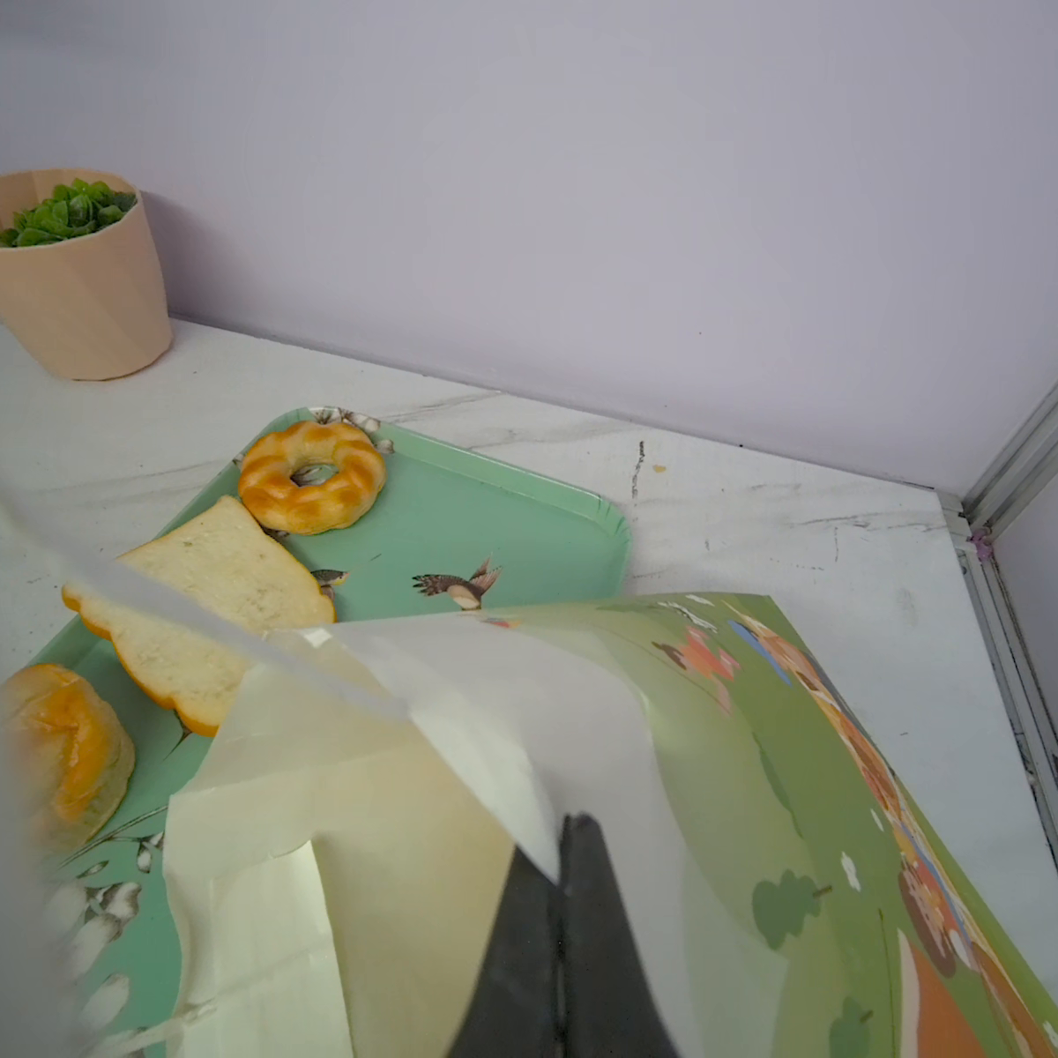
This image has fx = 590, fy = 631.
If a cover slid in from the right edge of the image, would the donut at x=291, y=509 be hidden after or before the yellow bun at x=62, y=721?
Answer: before
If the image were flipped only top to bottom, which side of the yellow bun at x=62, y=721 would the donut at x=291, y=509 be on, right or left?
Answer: right
